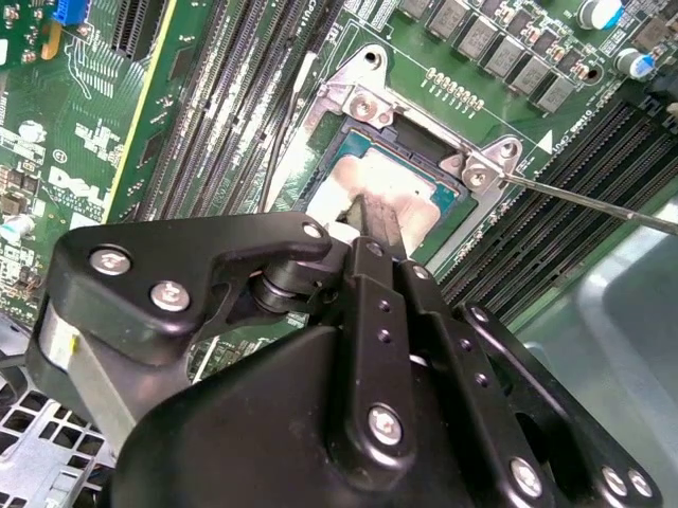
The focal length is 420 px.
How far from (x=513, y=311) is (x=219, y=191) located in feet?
0.437

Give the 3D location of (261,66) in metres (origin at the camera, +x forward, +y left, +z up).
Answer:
(0.134, 0.025, 0.059)

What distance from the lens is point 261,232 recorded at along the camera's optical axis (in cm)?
10.5

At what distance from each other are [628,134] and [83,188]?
20.0 cm

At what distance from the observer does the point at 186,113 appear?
0.142m

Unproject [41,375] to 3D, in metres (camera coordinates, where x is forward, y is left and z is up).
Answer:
(0.080, 0.057, -0.024)

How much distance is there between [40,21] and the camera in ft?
0.384

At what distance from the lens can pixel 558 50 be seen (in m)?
0.128

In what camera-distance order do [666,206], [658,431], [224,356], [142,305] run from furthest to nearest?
[224,356] → [666,206] → [658,431] → [142,305]

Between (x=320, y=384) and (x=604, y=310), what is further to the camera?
(x=604, y=310)

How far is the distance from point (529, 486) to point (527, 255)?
11.8 centimetres

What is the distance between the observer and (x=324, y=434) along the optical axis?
0.066 meters

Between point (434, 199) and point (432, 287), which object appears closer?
point (432, 287)

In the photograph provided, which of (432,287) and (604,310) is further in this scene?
(604,310)

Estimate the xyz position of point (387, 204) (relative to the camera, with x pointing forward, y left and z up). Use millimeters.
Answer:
(152, -18, 17)

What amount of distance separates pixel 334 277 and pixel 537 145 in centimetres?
8.8

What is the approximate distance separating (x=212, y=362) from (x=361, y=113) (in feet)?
0.479

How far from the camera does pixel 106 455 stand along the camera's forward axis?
0.239m

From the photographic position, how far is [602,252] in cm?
16.5

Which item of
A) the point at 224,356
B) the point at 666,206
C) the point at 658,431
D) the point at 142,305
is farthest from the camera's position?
the point at 224,356

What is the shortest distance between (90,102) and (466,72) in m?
0.128

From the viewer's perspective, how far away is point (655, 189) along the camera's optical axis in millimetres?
149

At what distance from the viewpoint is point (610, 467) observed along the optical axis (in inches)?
3.33
